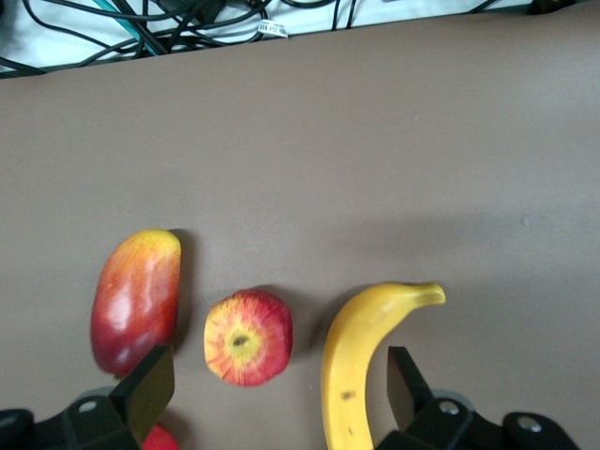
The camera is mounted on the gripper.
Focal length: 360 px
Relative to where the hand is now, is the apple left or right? Left, judging by the image.
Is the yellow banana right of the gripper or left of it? That's right.
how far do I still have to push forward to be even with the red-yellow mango Roughly 11.2 centimeters.
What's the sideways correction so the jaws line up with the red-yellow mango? From here, 11.6 centimeters to the left.
